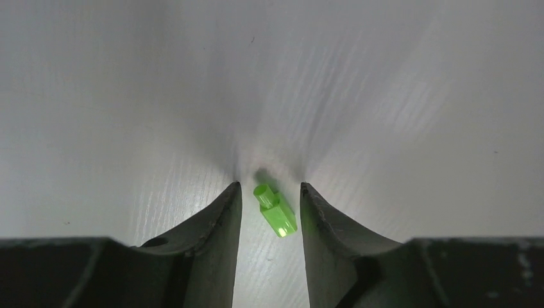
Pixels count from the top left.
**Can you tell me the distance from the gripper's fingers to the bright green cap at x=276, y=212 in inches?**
0.5 inches

